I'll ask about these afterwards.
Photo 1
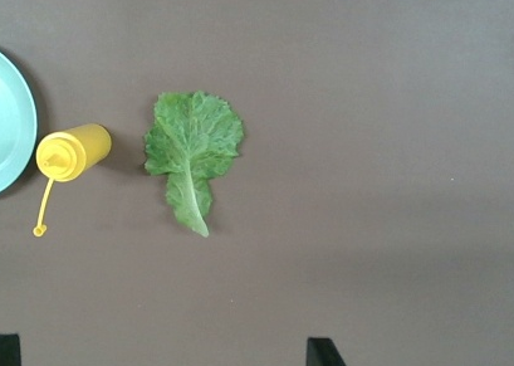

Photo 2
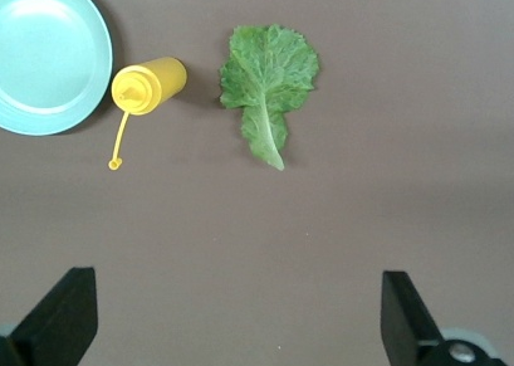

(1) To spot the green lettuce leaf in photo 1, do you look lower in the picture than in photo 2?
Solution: yes
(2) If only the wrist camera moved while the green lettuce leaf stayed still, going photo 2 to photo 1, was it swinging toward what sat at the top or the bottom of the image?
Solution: the top
